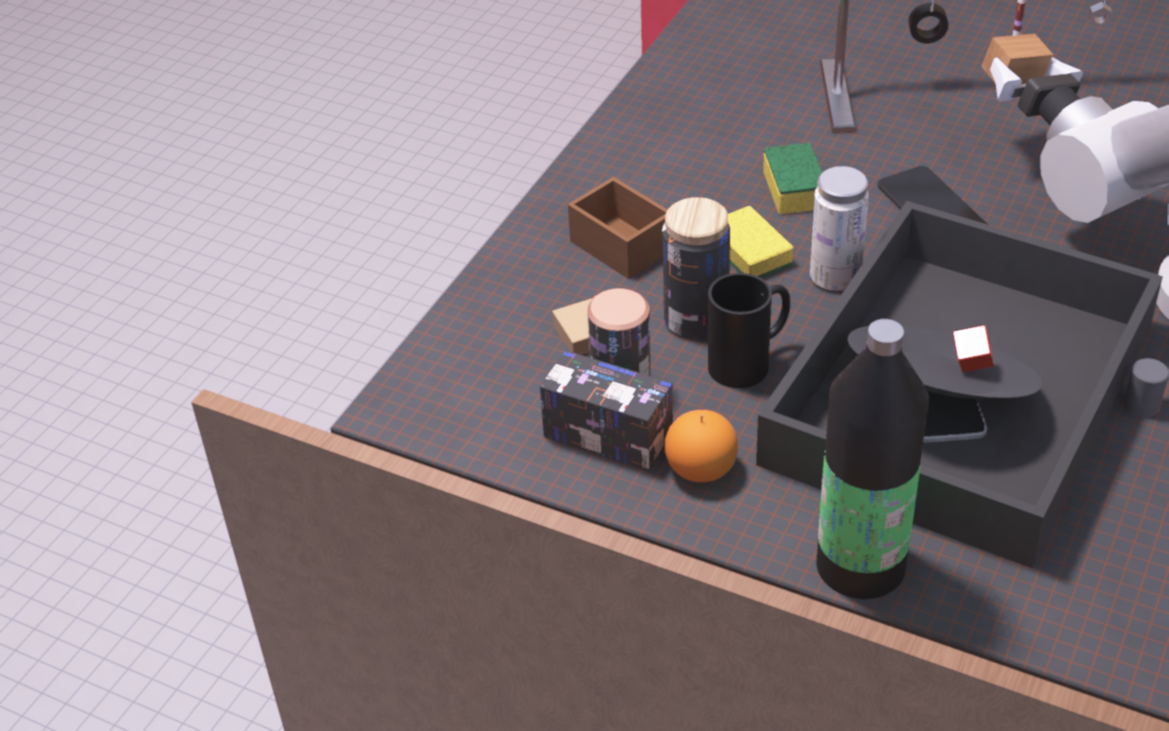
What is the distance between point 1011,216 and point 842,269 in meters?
0.264

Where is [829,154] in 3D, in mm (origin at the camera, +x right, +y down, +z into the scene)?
(316, -271, 2159)

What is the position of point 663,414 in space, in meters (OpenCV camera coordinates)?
(0.083, 0.051, 1.755)

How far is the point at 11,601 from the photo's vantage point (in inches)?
109.93

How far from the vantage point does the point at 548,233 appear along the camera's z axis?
6.777 ft

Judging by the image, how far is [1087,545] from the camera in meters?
1.667

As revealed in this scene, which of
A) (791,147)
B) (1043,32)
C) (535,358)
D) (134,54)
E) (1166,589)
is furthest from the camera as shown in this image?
(134,54)

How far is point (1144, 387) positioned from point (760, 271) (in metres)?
0.457

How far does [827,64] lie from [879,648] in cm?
113.6

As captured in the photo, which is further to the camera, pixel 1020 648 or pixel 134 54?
pixel 134 54

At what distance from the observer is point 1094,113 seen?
6.340ft

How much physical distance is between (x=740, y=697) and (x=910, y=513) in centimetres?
24.4

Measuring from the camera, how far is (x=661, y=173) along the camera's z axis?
2146 mm

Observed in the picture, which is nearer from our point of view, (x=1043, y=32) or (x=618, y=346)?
(x=618, y=346)

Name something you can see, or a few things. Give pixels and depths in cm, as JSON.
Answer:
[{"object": "jar", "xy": [838, 227], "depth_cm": 189.2}, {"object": "box", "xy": [606, 409], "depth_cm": 173.1}]

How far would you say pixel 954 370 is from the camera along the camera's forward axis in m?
1.809

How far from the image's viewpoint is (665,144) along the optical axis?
7.187 ft

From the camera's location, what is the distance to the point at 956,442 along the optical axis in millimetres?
1773
